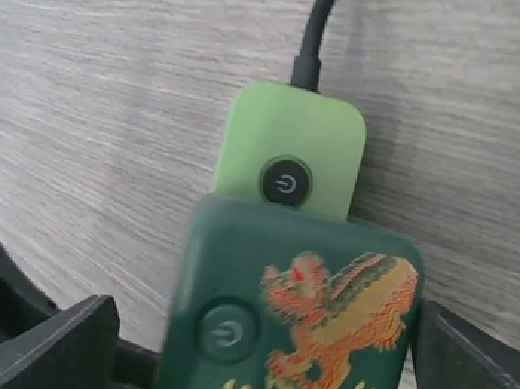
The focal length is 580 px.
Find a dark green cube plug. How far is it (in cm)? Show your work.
Pixel: (294, 305)
Edge pixels: (171, 309), (402, 361)
Apparent size = sqrt((402 - 171)^2 + (361 - 309)^2) = 237 px
Actual size ≈ 5.5 cm
Depth = focal length * actual size / apparent size = 580 * 5.5 / 237 = 13.5 cm
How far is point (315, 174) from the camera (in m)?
0.185
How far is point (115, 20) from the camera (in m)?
0.328
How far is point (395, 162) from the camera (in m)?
0.202
